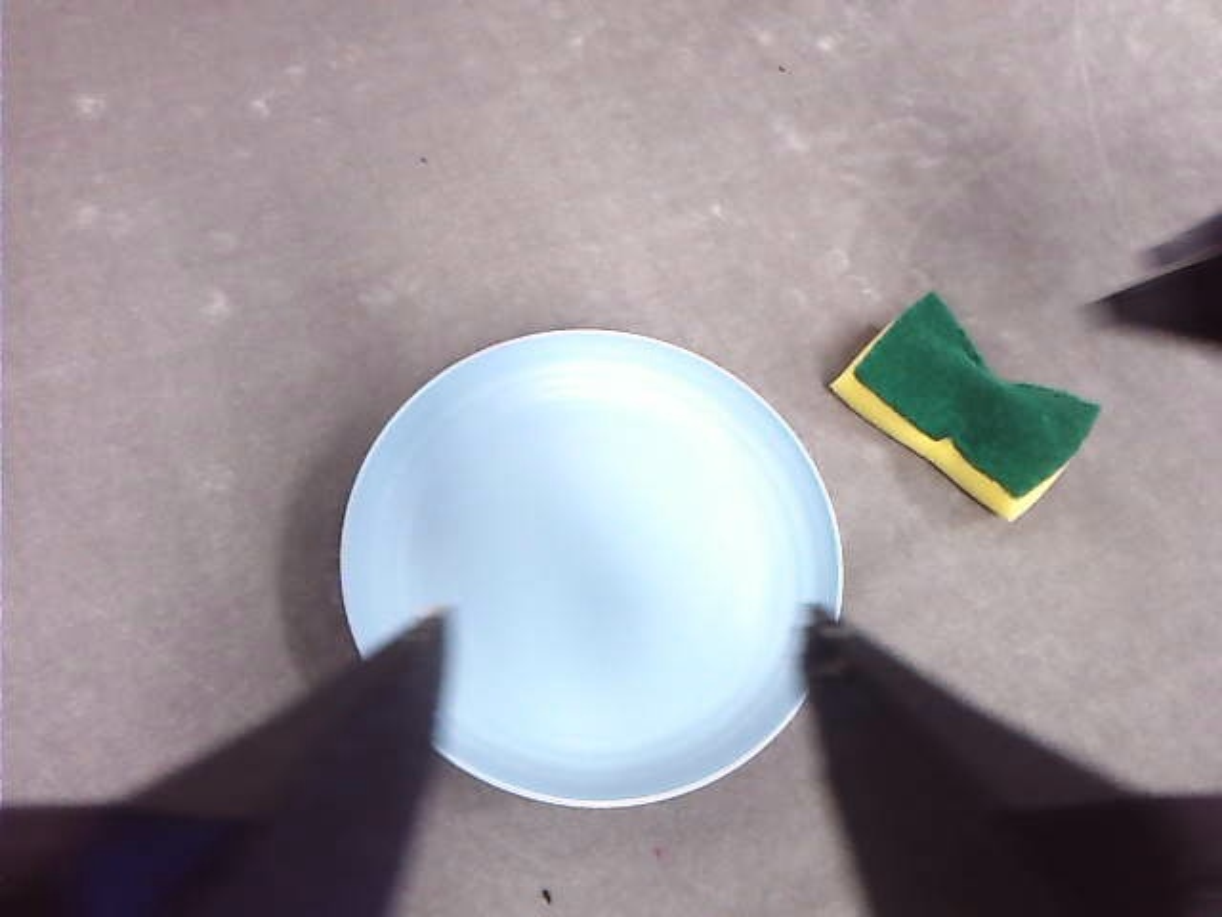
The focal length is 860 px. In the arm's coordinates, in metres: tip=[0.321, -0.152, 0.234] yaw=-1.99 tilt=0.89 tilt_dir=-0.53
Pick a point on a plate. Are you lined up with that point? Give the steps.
Plate: at (592, 564)
Spot straight below the gripper: (555, 828)
Offset right in the picture ≈ 0.013 m
Offset up in the picture ≈ 0.102 m
Picture right, in the arm's axes = (cos(yaw), sin(yaw)) = (cos(-1.99), sin(-1.99)) = (-0.407, -0.913)
Picture up, in the arm's axes = (-sin(yaw), cos(yaw)) = (0.913, -0.407)
Move = offset right * picture right + offset up * picture up = 0.013 * (-0.407, -0.913) + 0.102 * (0.913, -0.407) = (0.088, -0.053) m
Goal = tip + move = (0.321, -0.152) + (0.088, -0.053) = (0.409, -0.205) m
Distance to move = sqrt(0.088^2 + (-0.053)^2) = 0.103 m
Lined up (within 0.02 m)? 0.103 >= 0.02, so no
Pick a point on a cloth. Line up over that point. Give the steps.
Cloth: at (969, 404)
Spot straight below the gripper: (555, 828)
Offset right in the picture ≈ 0.181 m
Offset up in the picture ≈ 0.175 m
Picture right, in the arm's axes = (cos(yaw), sin(yaw)) = (cos(-1.99), sin(-1.99)) = (-0.407, -0.913)
Picture up, in the arm's axes = (-sin(yaw), cos(yaw)) = (0.913, -0.407)
Move = offset right * picture right + offset up * picture up = 0.181 * (-0.407, -0.913) + 0.175 * (0.913, -0.407) = (0.086, -0.236) m
Goal = tip + move = (0.321, -0.152) + (0.086, -0.236) = (0.407, -0.388) m
Distance to move = sqrt(0.086^2 + (-0.236)^2) = 0.251 m
Lined up before the move (within 0.02 m)? 0.251 >= 0.02, so no
